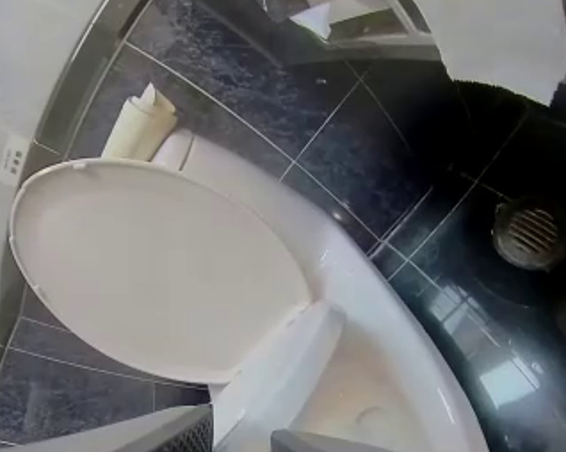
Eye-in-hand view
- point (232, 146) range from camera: 54cm
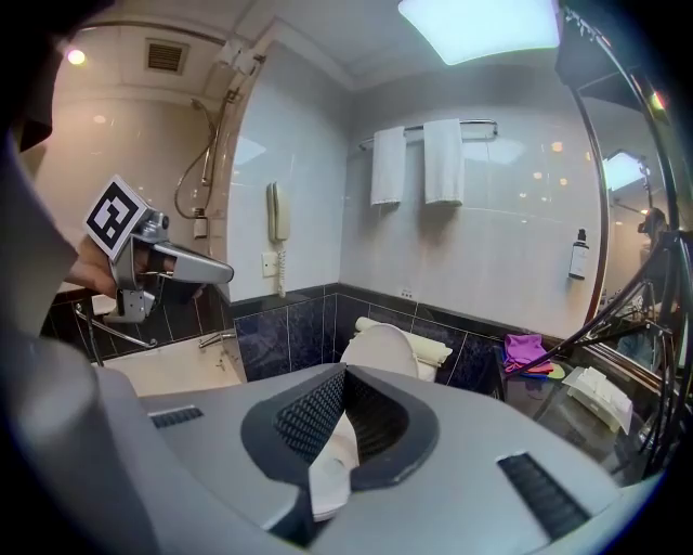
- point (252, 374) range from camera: 61cm
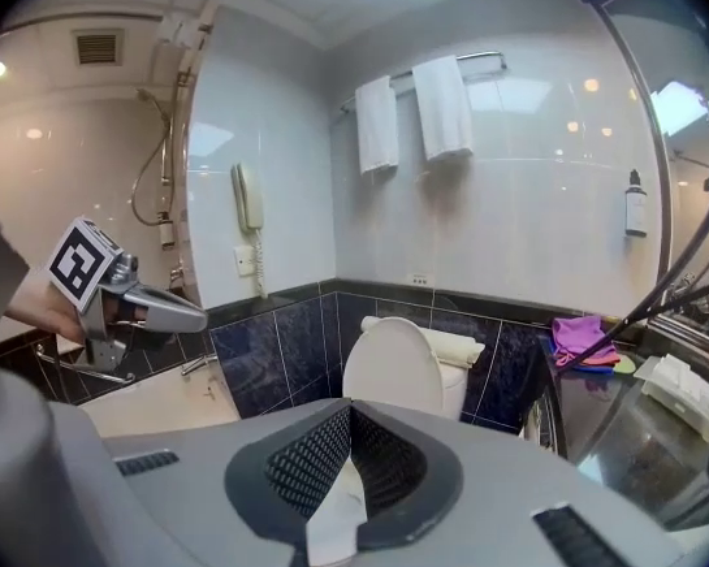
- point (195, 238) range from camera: 46cm
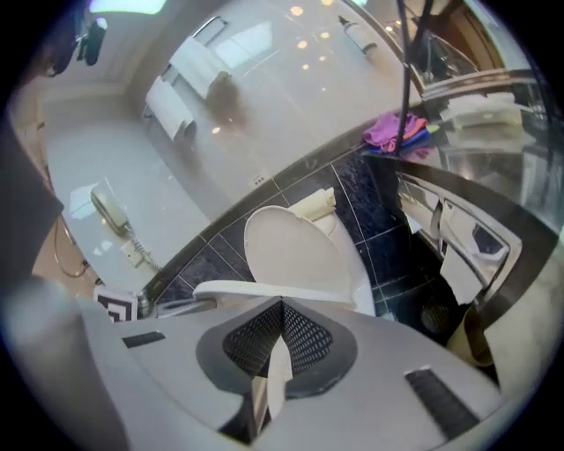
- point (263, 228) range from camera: 44cm
